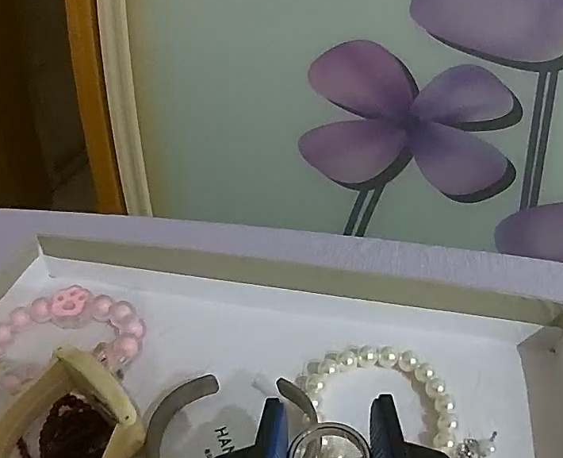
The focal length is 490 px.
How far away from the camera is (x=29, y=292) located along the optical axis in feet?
0.823

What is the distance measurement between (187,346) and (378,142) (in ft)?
1.479

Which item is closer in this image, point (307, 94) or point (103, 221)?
point (103, 221)

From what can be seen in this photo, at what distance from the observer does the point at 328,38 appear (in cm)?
55.0

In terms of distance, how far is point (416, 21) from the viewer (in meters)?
0.514

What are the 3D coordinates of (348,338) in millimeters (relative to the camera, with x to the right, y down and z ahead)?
(31, 51, 222)

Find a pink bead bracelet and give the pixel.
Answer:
(70, 322)

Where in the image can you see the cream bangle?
(54, 449)

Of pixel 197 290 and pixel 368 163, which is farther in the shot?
pixel 368 163

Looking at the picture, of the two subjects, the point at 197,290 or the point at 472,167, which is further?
the point at 472,167

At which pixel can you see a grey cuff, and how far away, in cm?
(156, 426), 17.8 cm

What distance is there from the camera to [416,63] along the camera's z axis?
0.541m

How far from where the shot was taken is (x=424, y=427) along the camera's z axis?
0.589 ft

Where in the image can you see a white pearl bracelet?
(395, 378)

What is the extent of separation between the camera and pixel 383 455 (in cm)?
9.5

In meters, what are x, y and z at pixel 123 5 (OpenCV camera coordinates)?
(-0.208, -0.293, 0.566)

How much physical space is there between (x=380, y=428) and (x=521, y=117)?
0.545m

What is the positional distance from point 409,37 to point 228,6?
0.715 feet

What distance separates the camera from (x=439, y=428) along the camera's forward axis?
173 mm

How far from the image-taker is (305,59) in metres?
0.571

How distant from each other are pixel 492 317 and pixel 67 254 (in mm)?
232
